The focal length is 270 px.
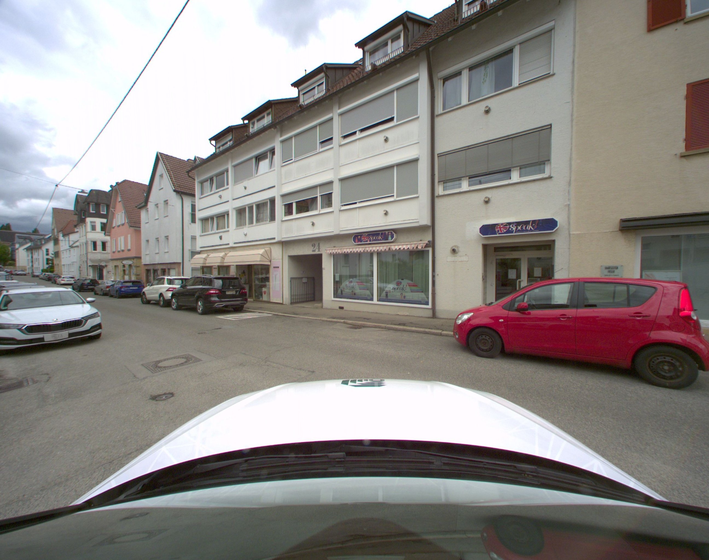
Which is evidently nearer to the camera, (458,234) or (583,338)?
(583,338)

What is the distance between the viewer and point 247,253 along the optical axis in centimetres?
1533

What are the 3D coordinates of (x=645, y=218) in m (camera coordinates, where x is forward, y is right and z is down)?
(6.16, 6.64, -1.37)

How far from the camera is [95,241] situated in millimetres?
43628

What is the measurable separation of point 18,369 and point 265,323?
5.37 m

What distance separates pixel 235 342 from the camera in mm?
6539

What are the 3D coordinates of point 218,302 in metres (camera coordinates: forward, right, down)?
(11.42, -6.08, 1.00)

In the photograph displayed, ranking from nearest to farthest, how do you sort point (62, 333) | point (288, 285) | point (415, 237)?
point (62, 333), point (415, 237), point (288, 285)

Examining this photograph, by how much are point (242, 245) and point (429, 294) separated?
12090 millimetres

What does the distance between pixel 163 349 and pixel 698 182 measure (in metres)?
12.6

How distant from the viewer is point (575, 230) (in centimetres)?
716

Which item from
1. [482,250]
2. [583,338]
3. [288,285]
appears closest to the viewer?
[583,338]

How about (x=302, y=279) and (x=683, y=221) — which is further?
(x=302, y=279)

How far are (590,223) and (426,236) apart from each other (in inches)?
178

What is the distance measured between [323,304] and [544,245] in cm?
905

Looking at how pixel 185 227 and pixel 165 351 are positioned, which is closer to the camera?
pixel 165 351

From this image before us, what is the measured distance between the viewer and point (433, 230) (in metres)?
9.35

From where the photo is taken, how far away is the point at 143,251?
27827 mm

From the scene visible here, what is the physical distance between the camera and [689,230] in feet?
19.9

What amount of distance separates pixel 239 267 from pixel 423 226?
42.2 ft

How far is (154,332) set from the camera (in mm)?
8186

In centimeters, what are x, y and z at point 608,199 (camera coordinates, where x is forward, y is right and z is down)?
(677, 636, -199)

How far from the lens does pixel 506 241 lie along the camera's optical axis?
8.16 metres
